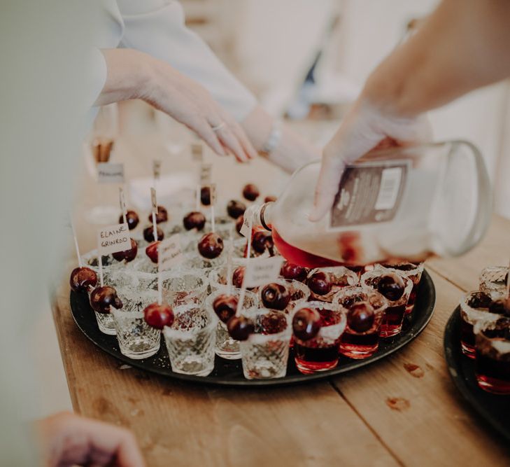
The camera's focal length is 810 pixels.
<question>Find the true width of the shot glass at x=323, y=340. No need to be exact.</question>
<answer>4 cm</answer>
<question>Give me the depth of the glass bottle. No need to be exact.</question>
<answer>71 cm</answer>
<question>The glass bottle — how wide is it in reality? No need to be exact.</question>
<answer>9 cm</answer>
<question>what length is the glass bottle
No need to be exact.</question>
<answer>21 cm</answer>
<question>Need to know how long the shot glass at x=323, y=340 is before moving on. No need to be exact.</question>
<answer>7 cm</answer>
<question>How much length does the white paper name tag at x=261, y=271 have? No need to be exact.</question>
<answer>4 cm</answer>
